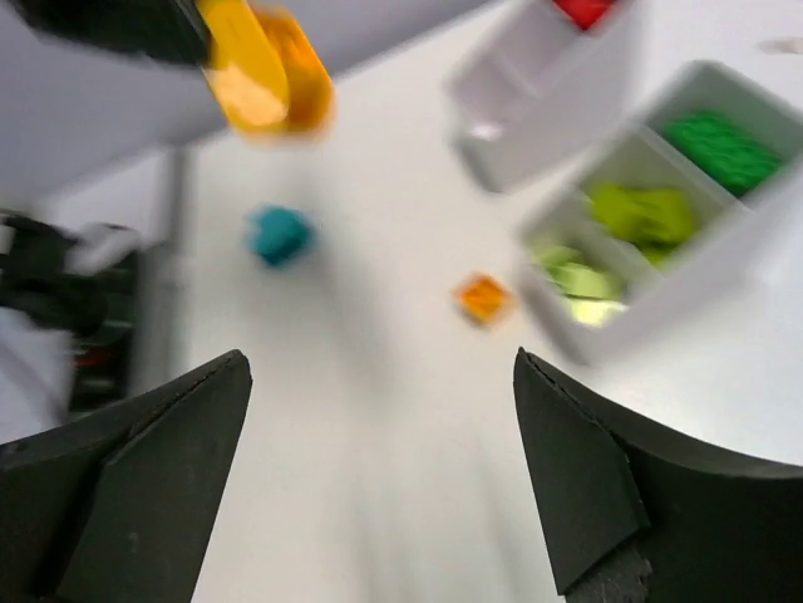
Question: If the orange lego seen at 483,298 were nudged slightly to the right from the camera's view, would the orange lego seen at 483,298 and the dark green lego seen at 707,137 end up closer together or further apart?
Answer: closer together

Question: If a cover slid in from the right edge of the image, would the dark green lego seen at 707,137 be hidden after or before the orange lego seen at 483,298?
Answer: before

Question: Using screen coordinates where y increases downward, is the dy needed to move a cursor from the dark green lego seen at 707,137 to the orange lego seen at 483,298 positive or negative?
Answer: positive

